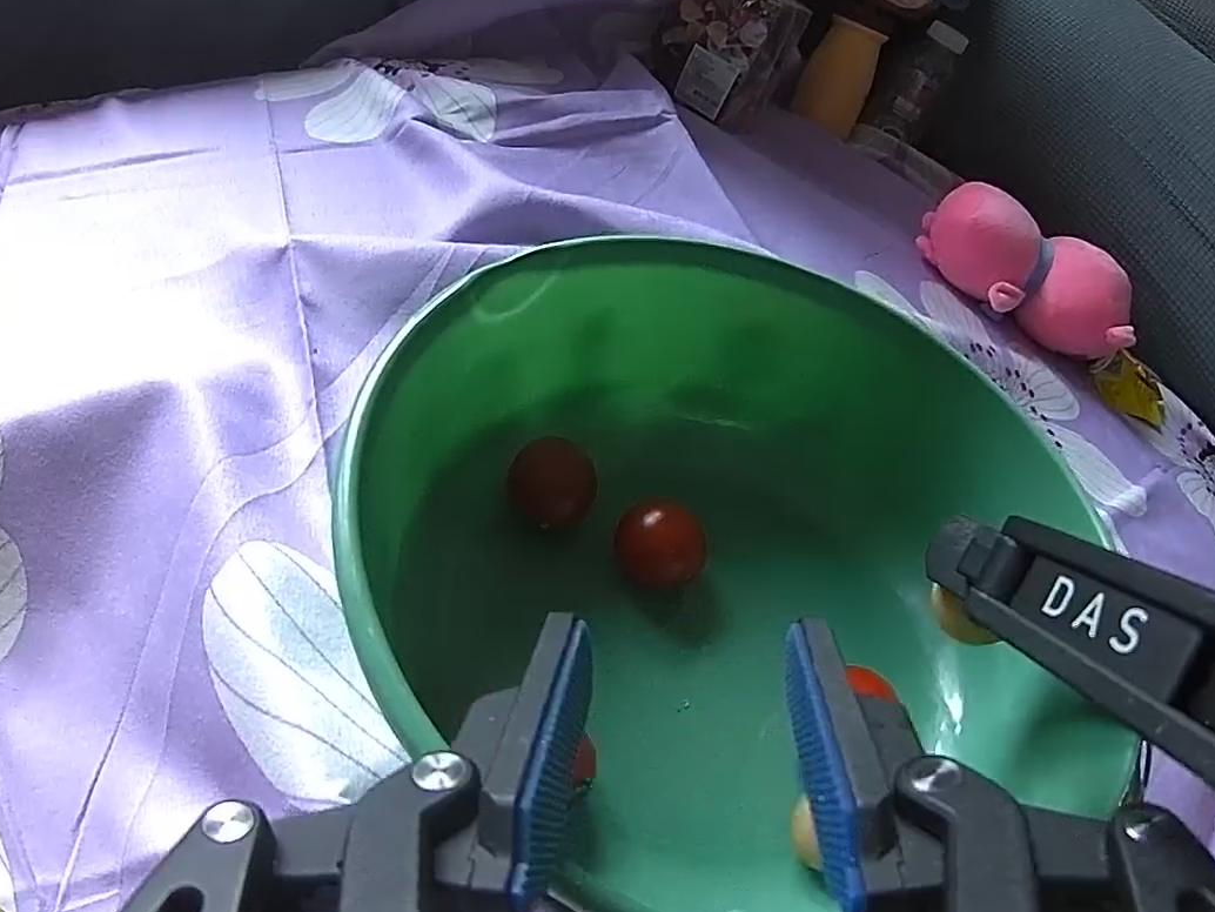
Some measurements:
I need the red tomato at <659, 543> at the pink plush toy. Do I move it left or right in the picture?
Right

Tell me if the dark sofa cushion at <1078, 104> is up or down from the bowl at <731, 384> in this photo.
Up

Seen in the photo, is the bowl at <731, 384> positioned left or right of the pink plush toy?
Left

